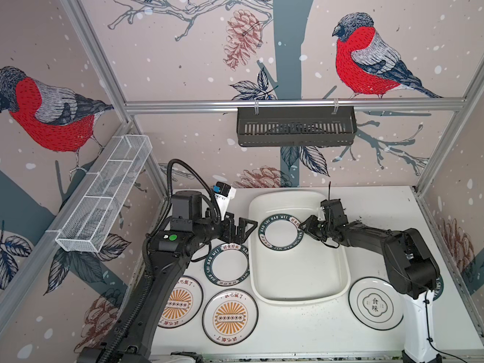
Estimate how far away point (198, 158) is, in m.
1.125
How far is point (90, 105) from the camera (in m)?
0.818
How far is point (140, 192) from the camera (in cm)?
110.2
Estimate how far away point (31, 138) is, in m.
0.628
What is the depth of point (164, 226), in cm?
58.8
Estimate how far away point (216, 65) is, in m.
0.874
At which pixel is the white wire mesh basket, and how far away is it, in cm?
(88, 226), 71.8 cm
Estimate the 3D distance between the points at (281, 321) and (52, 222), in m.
0.686
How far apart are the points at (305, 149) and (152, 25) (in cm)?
65.4
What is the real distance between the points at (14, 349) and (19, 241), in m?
0.234
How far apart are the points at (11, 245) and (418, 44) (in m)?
1.201
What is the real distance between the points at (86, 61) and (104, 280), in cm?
67.2
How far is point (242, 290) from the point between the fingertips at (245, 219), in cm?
28.8
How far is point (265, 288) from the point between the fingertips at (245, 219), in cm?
29.1
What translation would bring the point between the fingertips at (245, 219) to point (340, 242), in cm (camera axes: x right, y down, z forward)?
28.5, 7.0, 5.0
